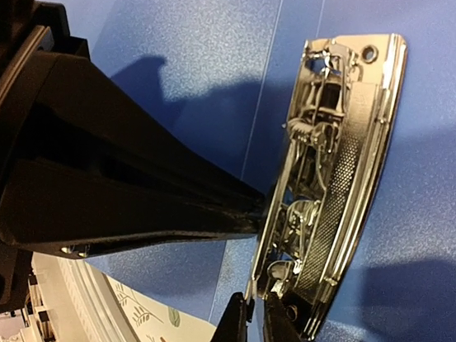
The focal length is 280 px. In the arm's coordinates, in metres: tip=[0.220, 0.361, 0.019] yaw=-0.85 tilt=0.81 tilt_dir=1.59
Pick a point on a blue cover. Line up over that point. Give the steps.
Blue cover: pixel (203, 48)
Going straight down, the gripper lands at: (255, 302)
Error right in the image ~ -0.028 m
Error up in the image ~ 0.103 m
Image right, in the arm's axes = (cos(yaw), sin(yaw)) = (cos(-0.85), sin(-0.85)) = (0.660, -0.751)
Image up, in the arm's axes = (-sin(yaw), cos(yaw)) = (0.751, 0.660)
Move = error right * image right + error up * image up = -0.028 * (0.660, -0.751) + 0.103 * (0.751, 0.660) = (0.059, 0.089) m
Target = tip + move = (0.220, 0.361) + (0.059, 0.089) = (0.279, 0.450) m
Length of the move = sqrt(0.059**2 + 0.089**2) = 0.107 m
Lined up to begin with (within 0.02 m)? 0.107 >= 0.02, so no
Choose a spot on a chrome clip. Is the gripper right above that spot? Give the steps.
Chrome clip: pixel (342, 110)
Going straight down, the gripper lands at: (255, 302)
Error right in the image ~ 0.032 m
Error up in the image ~ 0.065 m
Image right, in the arm's axes = (cos(yaw), sin(yaw)) = (cos(-0.85), sin(-0.85)) = (0.660, -0.751)
Image up, in the arm's axes = (-sin(yaw), cos(yaw)) = (0.751, 0.660)
Move = error right * image right + error up * image up = 0.032 * (0.660, -0.751) + 0.065 * (0.751, 0.660) = (0.070, 0.019) m
Target = tip + move = (0.220, 0.361) + (0.070, 0.019) = (0.290, 0.380) m
Length of the move = sqrt(0.070**2 + 0.019**2) = 0.073 m
Lined up (within 0.02 m)? 0.073 >= 0.02, so no
